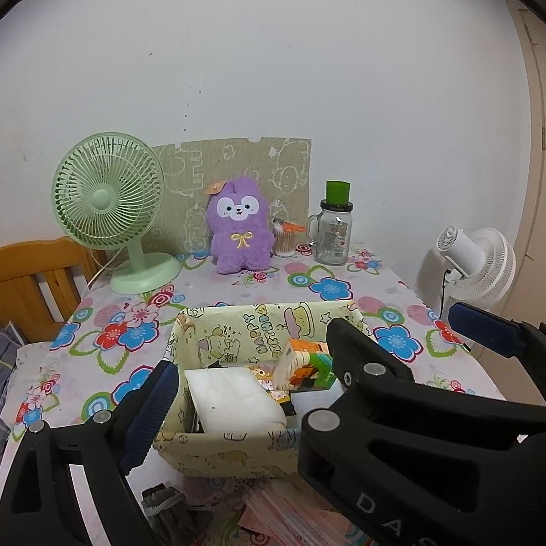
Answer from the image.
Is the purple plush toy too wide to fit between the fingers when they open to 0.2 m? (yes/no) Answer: No.
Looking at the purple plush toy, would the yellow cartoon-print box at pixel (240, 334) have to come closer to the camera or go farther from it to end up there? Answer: farther
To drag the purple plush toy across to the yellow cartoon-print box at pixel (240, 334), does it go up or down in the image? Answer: down
